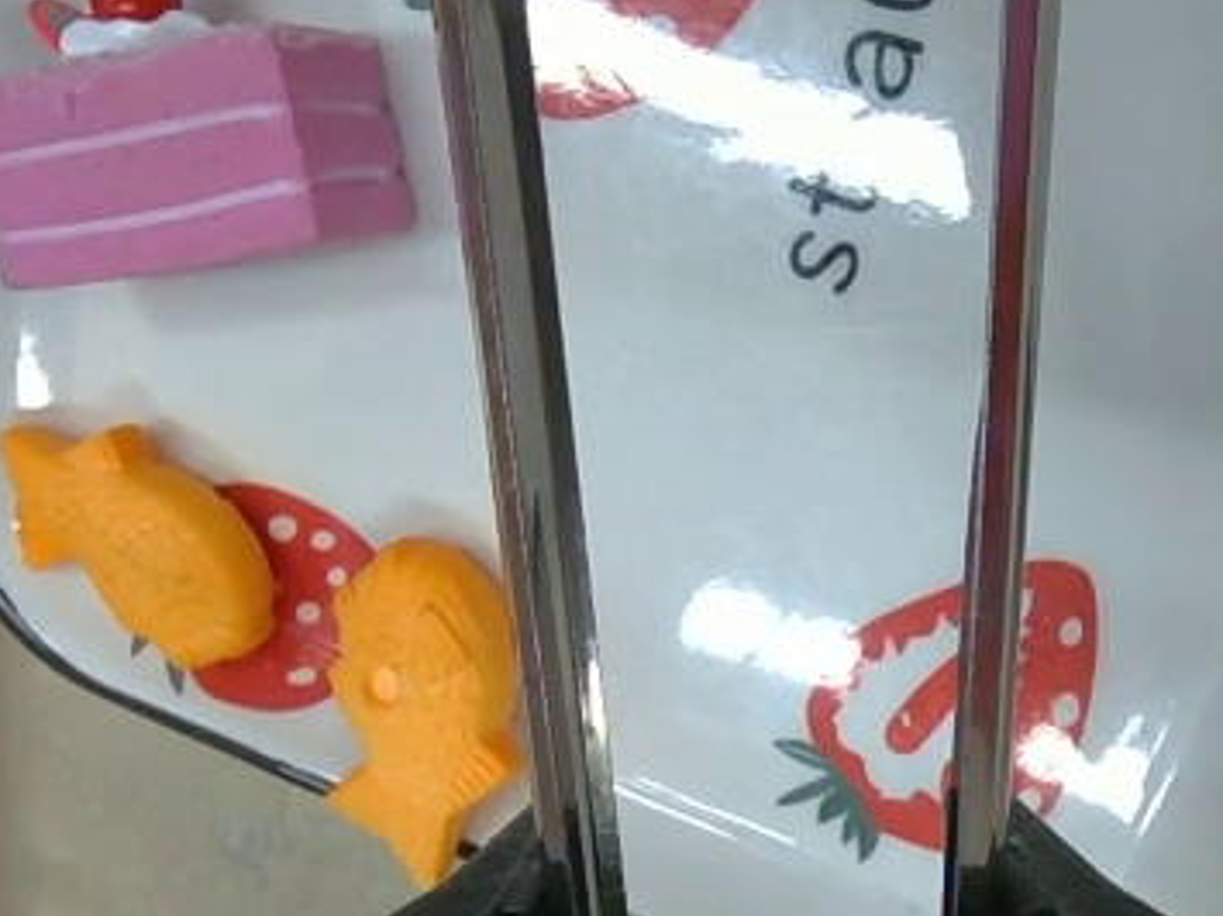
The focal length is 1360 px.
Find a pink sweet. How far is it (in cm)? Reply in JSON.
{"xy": [225, 146], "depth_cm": 20.6}
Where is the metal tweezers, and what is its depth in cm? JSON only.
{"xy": [583, 835], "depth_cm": 12.6}
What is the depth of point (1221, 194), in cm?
19.2
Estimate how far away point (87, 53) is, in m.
0.21
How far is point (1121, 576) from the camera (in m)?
0.22
